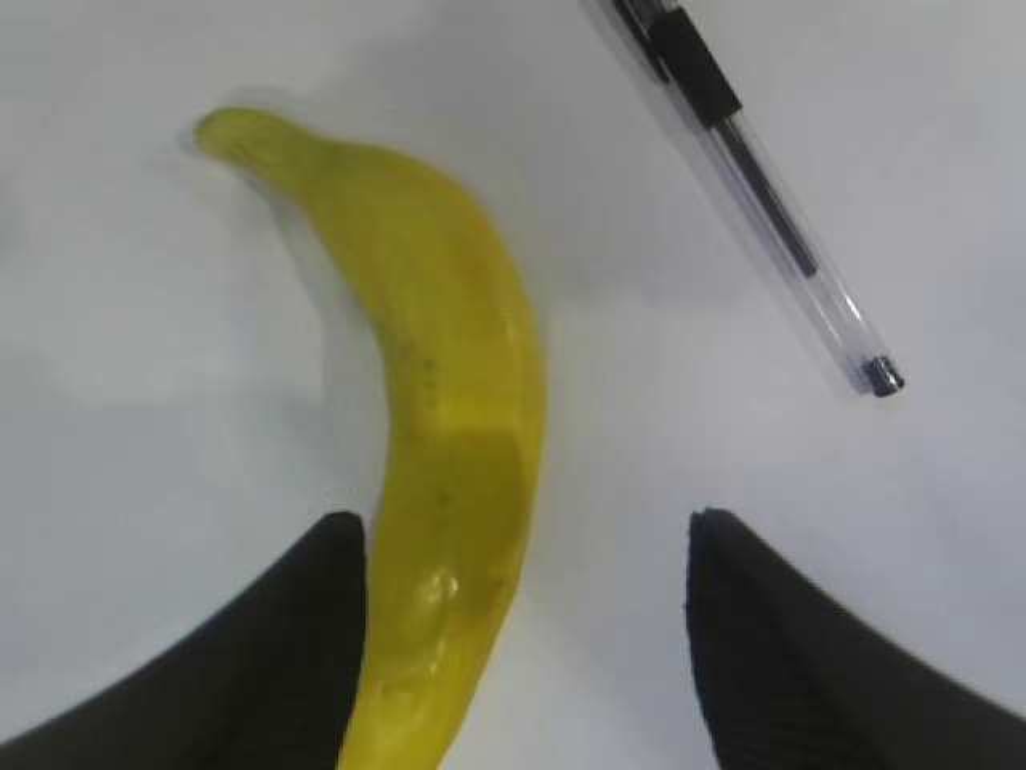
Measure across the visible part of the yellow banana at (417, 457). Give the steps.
Physical size ≈ 12.4 cm
Endpoints: (345, 143), (472, 696)
Size in the image = sqrt((472 - 345)^2 + (696 - 143)^2) = 567 px
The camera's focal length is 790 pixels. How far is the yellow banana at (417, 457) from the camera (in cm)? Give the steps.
Depth = focal length * physical size / size in the image = 790 * 12.4 / 567 = 17.3 cm
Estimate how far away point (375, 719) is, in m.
0.161
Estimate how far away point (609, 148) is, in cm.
20.2
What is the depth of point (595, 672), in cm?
20.4
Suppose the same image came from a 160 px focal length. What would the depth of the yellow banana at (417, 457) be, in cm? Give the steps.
Depth = focal length * physical size / size in the image = 160 * 12.4 / 567 = 3.5 cm
